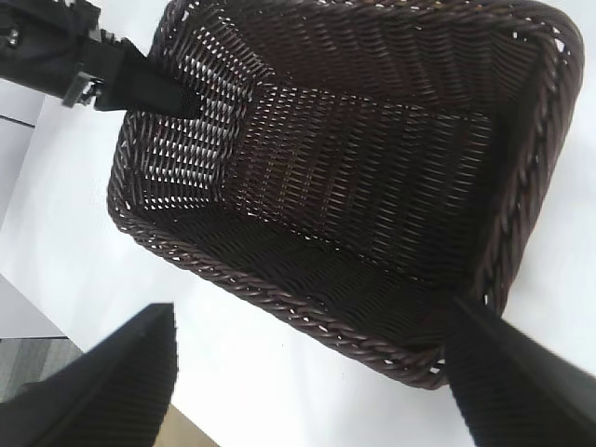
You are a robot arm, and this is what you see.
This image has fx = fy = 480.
Prompt: What distance separates the spot at pixel (228, 26) from the camera? No need to be exact. Reply in plain English.
Response: The z-distance from the camera to the spot at pixel (228, 26) is 372 millimetres.

Prompt: What distance separates the spot at pixel (372, 324) from the camera? No need to be exact. Reply in plain English.
Response: The z-distance from the camera to the spot at pixel (372, 324) is 262 millimetres.

Prompt: What distance separates the spot at pixel (501, 232) from the camera? No need to be exact. Reply in plain English.
Response: The z-distance from the camera to the spot at pixel (501, 232) is 213 millimetres.

Prompt: What distance separates the spot at pixel (492, 72) from the camera? No need to be exact. Reply in plain English.
Response: The z-distance from the camera to the spot at pixel (492, 72) is 279 millimetres.

Prompt: What distance separates the spot at pixel (550, 242) from the camera? No need to be exact. Reply in plain English.
Response: The z-distance from the camera to the spot at pixel (550, 242) is 302 millimetres.

